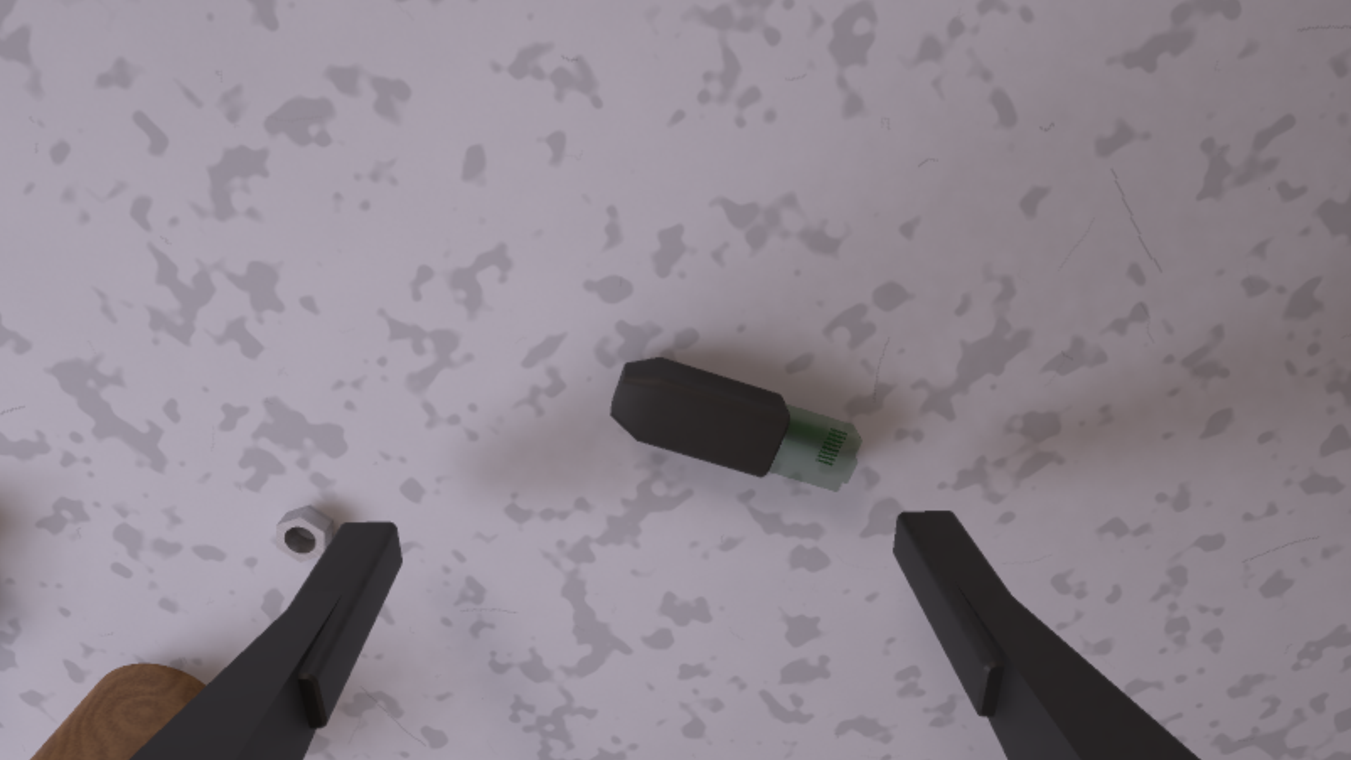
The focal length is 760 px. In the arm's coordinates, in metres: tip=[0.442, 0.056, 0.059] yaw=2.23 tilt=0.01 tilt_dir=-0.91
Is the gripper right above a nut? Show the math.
Nut: pixel (297, 541)
Where the gripper would land: (646, 488)
Gap right in the picture: about -0.072 m
Gap up in the picture: about -0.010 m
Picture right, in the arm's axes = (cos(yaw), sin(yaw)) = (cos(2.23), sin(2.23)) = (-0.612, 0.790)
Picture up, in the arm's axes = (-sin(yaw), cos(yaw)) = (-0.790, -0.612)
Move = gap right * picture right + gap up * picture up = -0.072 * (-0.612, 0.790) + (-0.010) * (-0.790, -0.612) = (0.052, -0.051) m
New position = tip + move = (0.442, 0.056) + (0.052, -0.051) = (0.494, 0.005) m
Distance to move = sqrt(0.052^2 + (-0.051)^2) = 0.073 m
Lined up (within 0.02 m)? 0.073 >= 0.02, so no
